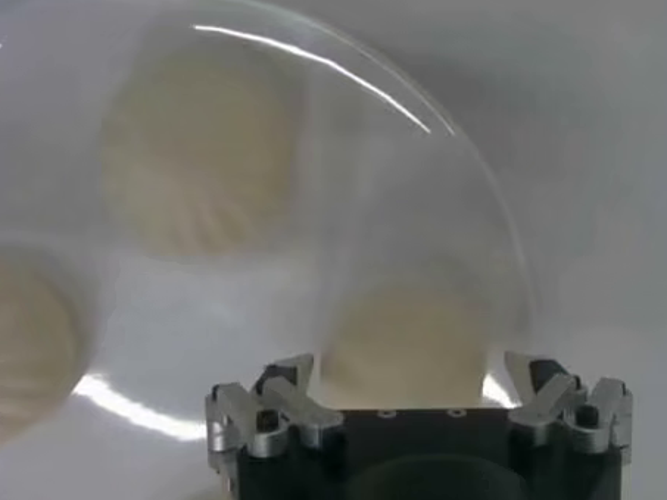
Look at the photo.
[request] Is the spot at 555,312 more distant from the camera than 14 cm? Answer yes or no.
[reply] Yes
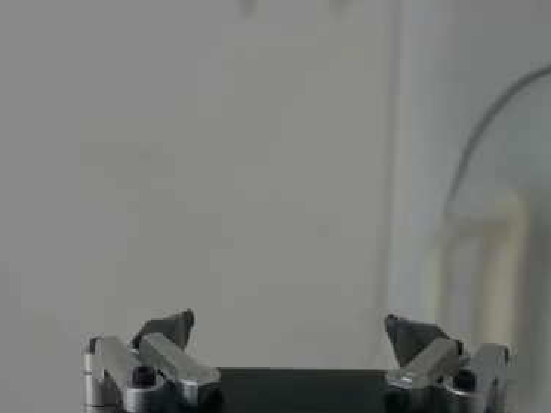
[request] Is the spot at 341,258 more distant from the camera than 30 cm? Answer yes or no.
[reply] Yes
